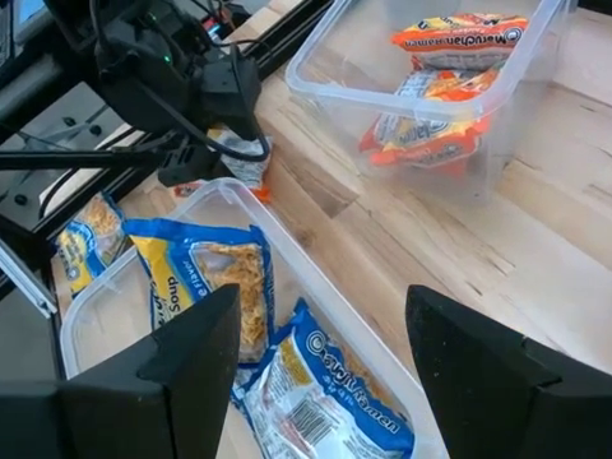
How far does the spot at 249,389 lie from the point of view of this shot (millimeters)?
About 309 mm.
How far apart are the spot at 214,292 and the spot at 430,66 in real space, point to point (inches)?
I get 17.1 in.
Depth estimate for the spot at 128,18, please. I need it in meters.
About 0.336 m from the camera.
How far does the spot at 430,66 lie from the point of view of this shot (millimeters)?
About 455 mm from the camera.
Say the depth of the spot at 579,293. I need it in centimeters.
Depth: 32.5 cm.
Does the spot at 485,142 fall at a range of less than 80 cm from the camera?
yes
